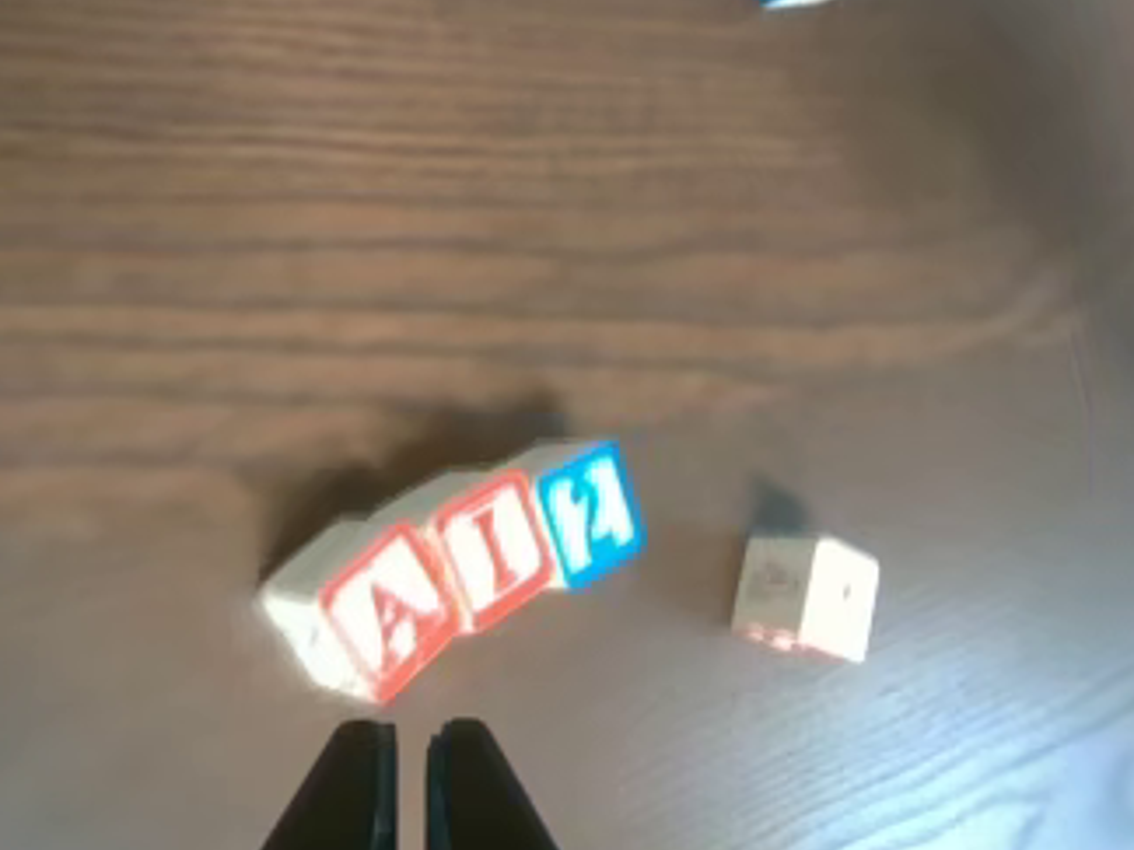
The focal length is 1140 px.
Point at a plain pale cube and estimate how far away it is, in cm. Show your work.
Location: (803, 578)
Edges: (741, 584), (872, 604)
Span in pixels = √((872 - 741)² + (604 - 584)²) = 133 px
Actual span ≈ 3.9 cm
Depth = focal length × actual span / span in pixels = 1140 × 3.9 / 133 = 33.4 cm
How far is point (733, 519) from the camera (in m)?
0.36
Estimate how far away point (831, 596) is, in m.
0.34
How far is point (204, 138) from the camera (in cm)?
27.6
